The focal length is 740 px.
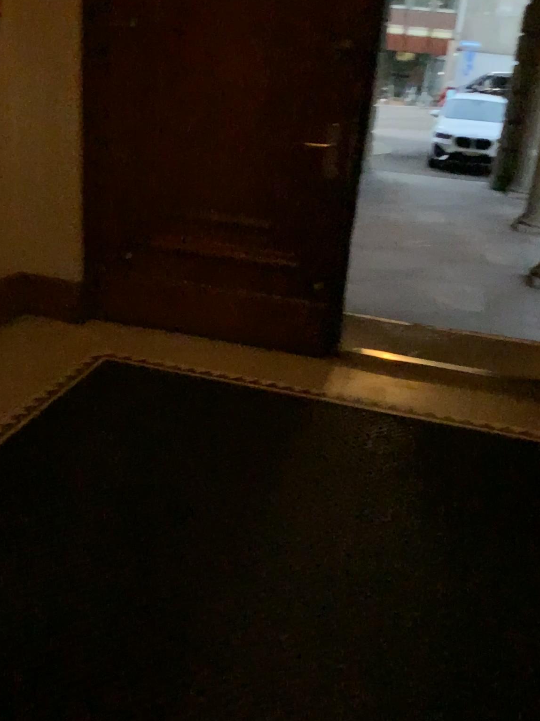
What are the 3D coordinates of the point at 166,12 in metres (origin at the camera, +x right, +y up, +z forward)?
(-0.47, 1.57, 3.31)

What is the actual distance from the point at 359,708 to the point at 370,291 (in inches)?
125

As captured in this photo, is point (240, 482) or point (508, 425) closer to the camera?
point (240, 482)

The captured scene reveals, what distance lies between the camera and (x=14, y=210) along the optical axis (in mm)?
3701

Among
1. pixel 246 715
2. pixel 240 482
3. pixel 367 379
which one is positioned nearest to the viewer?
pixel 246 715

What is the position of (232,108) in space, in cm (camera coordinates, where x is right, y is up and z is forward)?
(-17, 117, 341)

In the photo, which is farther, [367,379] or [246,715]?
[367,379]

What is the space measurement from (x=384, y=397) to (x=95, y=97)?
6.47 feet

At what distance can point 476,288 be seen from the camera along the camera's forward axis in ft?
16.2

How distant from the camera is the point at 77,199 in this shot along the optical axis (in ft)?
12.1

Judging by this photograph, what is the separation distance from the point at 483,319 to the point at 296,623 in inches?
112

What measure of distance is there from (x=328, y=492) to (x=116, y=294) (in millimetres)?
1786

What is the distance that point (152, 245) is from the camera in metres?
3.75

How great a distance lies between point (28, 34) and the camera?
342cm

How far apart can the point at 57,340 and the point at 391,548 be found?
2003 mm

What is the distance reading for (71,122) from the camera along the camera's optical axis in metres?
3.57

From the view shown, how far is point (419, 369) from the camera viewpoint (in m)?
3.63

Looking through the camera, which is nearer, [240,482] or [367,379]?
[240,482]

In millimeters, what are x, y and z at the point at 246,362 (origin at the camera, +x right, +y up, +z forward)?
(-110, -7, 3590)

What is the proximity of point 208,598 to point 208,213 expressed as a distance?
208 centimetres

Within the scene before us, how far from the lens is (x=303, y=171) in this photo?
3426mm

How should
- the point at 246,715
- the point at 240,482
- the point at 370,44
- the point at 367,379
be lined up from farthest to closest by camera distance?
the point at 367,379
the point at 370,44
the point at 240,482
the point at 246,715

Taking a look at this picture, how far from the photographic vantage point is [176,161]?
356 centimetres
